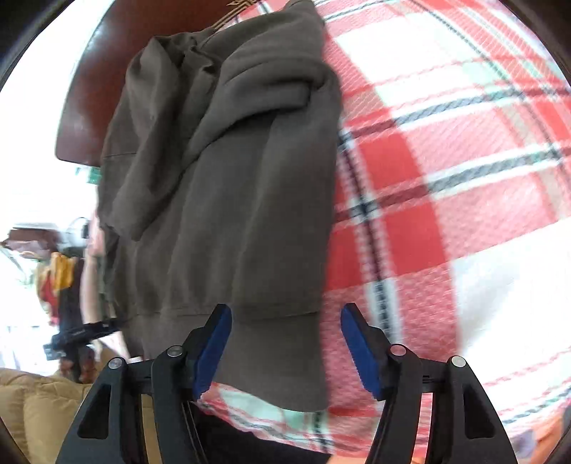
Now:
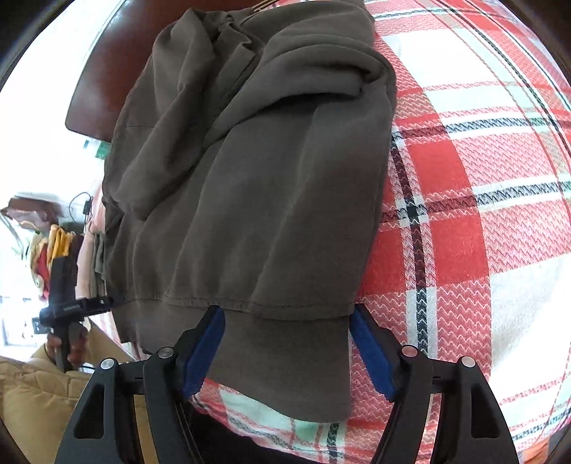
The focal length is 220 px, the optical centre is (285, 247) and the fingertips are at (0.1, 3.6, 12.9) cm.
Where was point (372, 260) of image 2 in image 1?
[330, 258]
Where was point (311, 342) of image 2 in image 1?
[285, 337]
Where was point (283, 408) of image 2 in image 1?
[271, 399]
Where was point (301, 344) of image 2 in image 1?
[277, 340]
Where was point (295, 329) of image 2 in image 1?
[270, 327]
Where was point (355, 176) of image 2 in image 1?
[307, 182]
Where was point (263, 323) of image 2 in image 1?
[242, 324]
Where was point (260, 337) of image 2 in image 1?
[242, 337]
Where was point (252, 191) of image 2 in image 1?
[224, 205]
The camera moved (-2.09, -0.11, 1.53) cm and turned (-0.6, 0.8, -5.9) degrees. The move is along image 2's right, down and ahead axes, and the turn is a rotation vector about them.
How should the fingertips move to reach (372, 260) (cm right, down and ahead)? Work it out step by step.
In image 1: (330, 258)
Lens distortion: too large to triangulate
Depth by eye ≈ 12.8 cm
Right of the camera ≈ 5.3 cm
Down from the camera ≈ 0.8 cm
From the fingertips = (right, down, depth) − fingertips = (5.3, 0.8, 12.8) − (0.1, 3.6, 12.9) = (5.2, -2.8, -0.1) cm
Between the fingers? no
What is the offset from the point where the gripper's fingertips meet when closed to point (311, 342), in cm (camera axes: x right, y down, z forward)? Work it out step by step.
In image 1: (285, 337)
Lens distortion: small
Without the rotation = (285, 337) rotated by (0.6, -0.8, 5.9) degrees = (273, 334)
Shift in x = 273 − 311 = -38 px
Pixels from centre = 273 − 285 = -12 px
Depth = (focal length × move right − pixels from centre × move ahead) ÷ shift = (220 × (-2.09) − (-12) × 1.53) ÷ (-38) = (-459.8 − (-18.36)) ÷ (-38) = -441.44 ÷ (-38) = 11.6 cm
Right of the camera ≈ 1.4 cm
Down from the camera ≈ 5.4 cm
From the fingertips = (right, down, depth) − fingertips = (1.4, 5.4, 11.6) − (0.1, 3.6, 12.9) = (1.3, 1.8, -1.3) cm
Between the fingers? maybe
